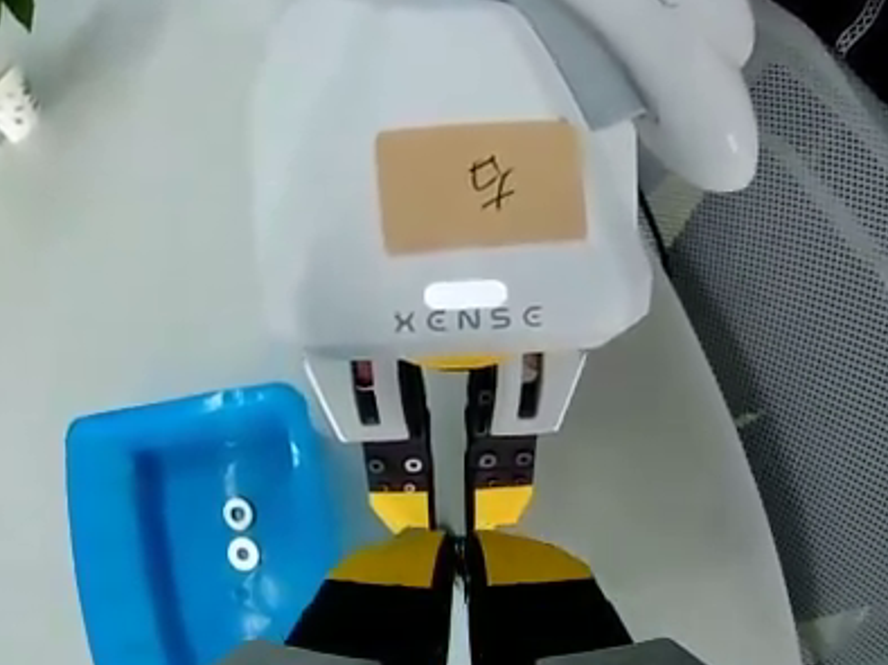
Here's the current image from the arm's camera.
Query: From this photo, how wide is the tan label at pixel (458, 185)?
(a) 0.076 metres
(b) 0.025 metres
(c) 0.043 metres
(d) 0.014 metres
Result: d
